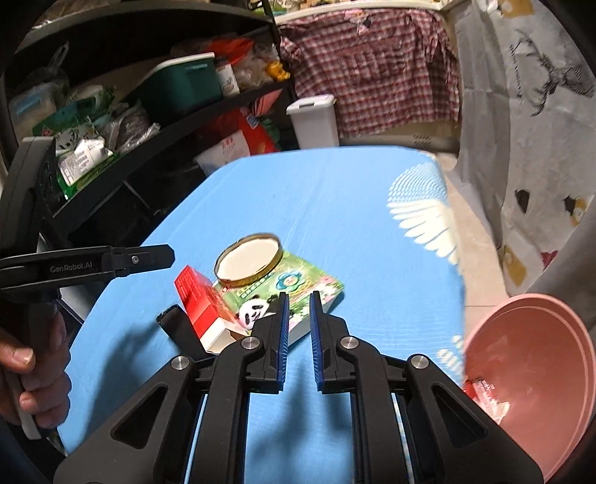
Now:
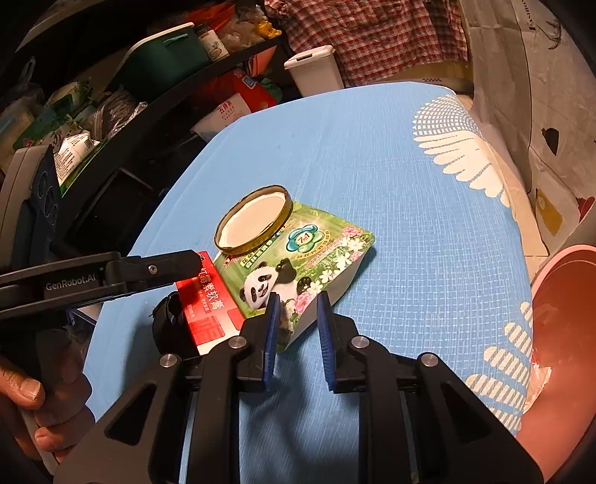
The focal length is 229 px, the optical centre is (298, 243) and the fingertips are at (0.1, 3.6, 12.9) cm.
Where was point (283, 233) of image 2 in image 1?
[273, 274]
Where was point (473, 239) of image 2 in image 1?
[421, 291]
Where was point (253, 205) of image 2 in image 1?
[248, 246]
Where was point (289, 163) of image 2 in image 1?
[281, 214]
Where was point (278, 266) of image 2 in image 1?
[269, 299]
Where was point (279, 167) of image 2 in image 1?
[272, 216]
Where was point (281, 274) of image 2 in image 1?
[271, 306]
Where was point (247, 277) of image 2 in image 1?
[242, 305]
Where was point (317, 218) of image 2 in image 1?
[301, 266]
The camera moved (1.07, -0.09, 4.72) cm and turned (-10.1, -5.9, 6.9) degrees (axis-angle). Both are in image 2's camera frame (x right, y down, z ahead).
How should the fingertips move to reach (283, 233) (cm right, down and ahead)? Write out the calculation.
In image 1: (273, 274)
Lens distortion: small
With the camera's turn undone = (273, 274) rotated by (10.1, 5.9, -6.9) degrees = (298, 235)
Parallax in x = 298 - 283 = 15 px
Pixels from centre = 298 - 298 = 0 px
Depth = (focal length * move right - pixels from centre * move ahead) / parallax = (229 * 1.07 - 0 * 4.72) / 15 = (245.03 - 0) / 15 = 245.03 / 15 = 16.3 cm
Right of the camera = (x - centre x) * depth / focal length = (283 - 298) * 16.3 / 229 = -1.1 cm
Down from the camera = (y - centre y) * depth / focal length = (233 - 243) * 16.3 / 229 = -0.7 cm
Offset = (right, down, depth) - fingertips = (-1.1, -0.7, 16.3) - (0.1, 3.6, 12.9) = (-1.2, -4.3, 3.4) cm
Would the fingertips close on that exact spot? no
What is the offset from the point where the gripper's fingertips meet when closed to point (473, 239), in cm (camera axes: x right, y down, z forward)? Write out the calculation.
In image 1: (421, 291)
Lens distortion: too large to triangulate
Estimated depth ≈ 11.7 cm
Right of the camera ≈ 11.4 cm
Down from the camera ≈ -0.3 cm
Offset = (right, down, depth) - fingertips = (11.4, -0.3, 11.7) - (0.1, 3.6, 12.9) = (11.3, -3.9, -1.2) cm
Would the fingertips close on that exact spot? no
